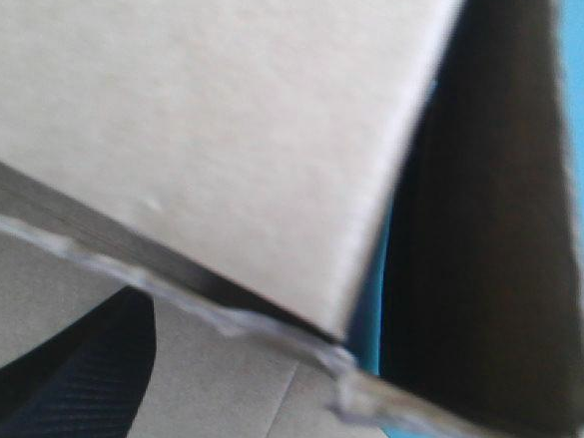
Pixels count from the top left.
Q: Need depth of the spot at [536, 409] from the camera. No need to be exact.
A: approx. 8 cm
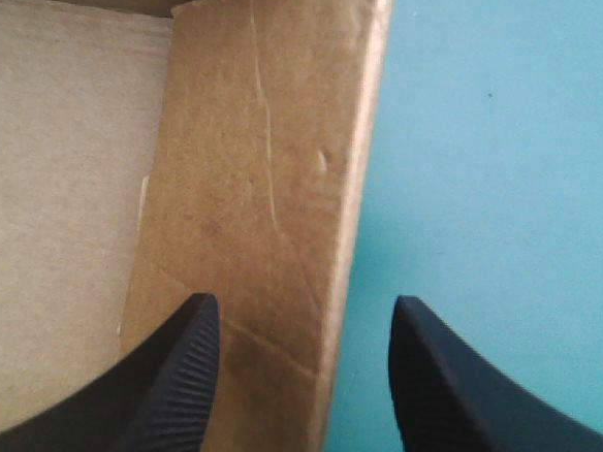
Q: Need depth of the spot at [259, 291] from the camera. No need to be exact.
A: approx. 12 cm
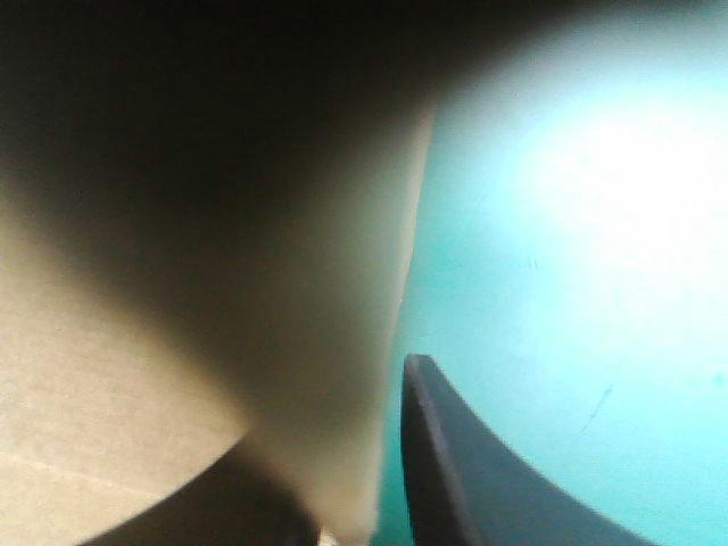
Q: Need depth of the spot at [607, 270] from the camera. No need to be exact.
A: approx. 19 cm
